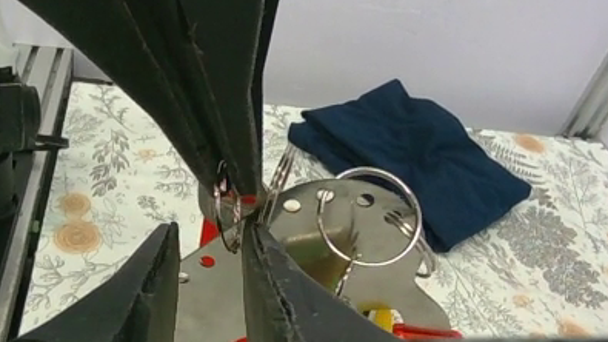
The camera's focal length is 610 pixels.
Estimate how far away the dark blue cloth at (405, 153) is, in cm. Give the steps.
True span ≈ 20.9 cm
Endpoints: (340, 104), (494, 220)
Span in the image = √((494 − 340)² + (220 − 104)²) = 193 px
Distance from the camera = focal length × true span / span in the image = 610 × 20.9 / 193 = 66.1 cm
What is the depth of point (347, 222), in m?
0.150
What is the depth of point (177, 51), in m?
0.112
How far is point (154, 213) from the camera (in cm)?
54.3
